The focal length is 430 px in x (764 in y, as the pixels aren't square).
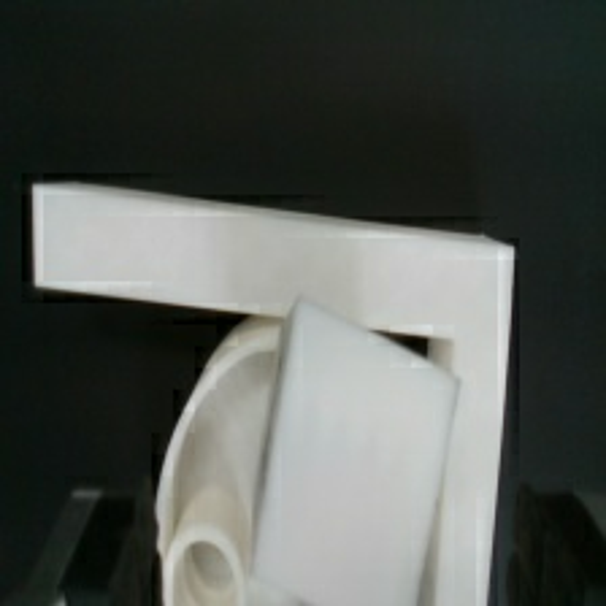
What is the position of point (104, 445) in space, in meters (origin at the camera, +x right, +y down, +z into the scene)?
(-0.087, 0.036, 0.185)

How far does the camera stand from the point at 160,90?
0.172 metres

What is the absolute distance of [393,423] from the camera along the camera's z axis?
84 millimetres

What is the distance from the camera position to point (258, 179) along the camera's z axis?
0.176 m

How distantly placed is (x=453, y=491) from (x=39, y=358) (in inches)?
6.70

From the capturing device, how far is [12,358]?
0.592 feet

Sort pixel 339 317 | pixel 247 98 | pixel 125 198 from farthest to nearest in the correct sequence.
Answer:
pixel 247 98
pixel 125 198
pixel 339 317

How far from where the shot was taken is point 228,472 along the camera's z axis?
180 mm

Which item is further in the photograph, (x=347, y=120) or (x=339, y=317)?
(x=347, y=120)

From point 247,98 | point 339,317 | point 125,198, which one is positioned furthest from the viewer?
point 247,98

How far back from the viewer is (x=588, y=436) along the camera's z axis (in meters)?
0.188

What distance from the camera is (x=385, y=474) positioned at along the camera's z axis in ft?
0.280

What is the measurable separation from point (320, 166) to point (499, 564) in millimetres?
128

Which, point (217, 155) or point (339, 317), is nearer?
point (339, 317)

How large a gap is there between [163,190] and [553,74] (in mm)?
161

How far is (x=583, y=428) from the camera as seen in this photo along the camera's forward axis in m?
0.187

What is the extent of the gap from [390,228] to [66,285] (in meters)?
0.113

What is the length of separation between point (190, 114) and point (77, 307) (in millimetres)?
66

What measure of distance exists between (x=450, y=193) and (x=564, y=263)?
5.2cm

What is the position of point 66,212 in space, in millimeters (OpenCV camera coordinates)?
(-82, -16, 145)

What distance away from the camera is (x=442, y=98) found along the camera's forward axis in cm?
17.4

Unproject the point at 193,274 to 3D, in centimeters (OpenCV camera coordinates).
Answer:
(-3.9, -0.5, 14.8)

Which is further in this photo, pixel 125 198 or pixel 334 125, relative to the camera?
pixel 334 125
